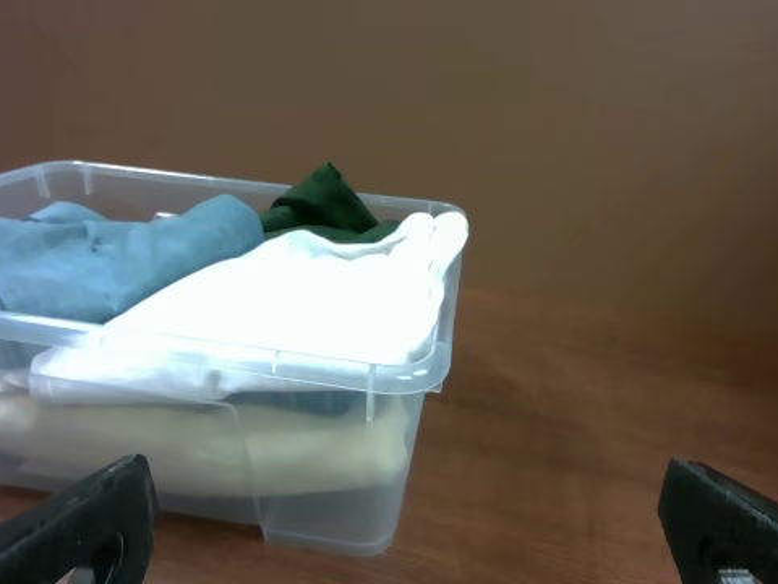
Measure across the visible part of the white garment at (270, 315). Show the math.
True size ≈ 17.7 cm
Endpoints: (80, 343), (442, 290)
Size in the image = sqrt((442 - 80)^2 + (343 - 290)^2) = 366 px
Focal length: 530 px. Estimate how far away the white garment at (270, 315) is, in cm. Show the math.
Distance from the camera = focal length * true size / size in the image = 530 * 17.7 / 366 = 25.6 cm
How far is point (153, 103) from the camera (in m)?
0.61
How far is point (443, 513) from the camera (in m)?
0.33
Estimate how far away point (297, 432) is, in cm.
25.9
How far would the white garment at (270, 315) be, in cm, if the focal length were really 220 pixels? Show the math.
Distance from the camera = focal length * true size / size in the image = 220 * 17.7 / 366 = 10.6 cm
